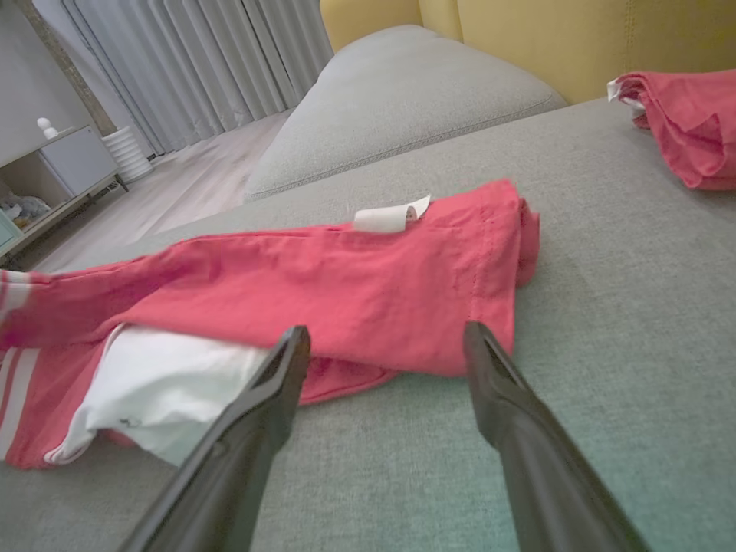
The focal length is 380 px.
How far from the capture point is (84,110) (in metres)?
3.022

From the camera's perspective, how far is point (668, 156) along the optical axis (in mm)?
211

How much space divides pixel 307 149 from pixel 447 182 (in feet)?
1.343

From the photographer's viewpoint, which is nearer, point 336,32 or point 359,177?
point 359,177

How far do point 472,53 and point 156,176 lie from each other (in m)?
2.807

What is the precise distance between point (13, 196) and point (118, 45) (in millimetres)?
1818

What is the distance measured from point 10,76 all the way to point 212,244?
137.05 inches

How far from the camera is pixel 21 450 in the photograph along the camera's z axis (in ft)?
0.655

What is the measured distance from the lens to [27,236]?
2.043 metres

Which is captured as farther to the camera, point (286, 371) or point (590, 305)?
point (590, 305)

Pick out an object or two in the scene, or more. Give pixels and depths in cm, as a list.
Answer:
- red cloth (349, 284): 17.4 cm

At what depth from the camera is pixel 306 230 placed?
203 mm

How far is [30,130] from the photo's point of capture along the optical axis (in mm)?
2579

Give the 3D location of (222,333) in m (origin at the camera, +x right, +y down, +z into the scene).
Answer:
(-0.068, 0.027, 0.177)

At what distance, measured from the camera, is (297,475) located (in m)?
0.149

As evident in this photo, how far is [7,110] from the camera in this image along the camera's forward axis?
8.056 ft

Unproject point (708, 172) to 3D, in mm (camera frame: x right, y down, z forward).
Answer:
(169, -52, 181)
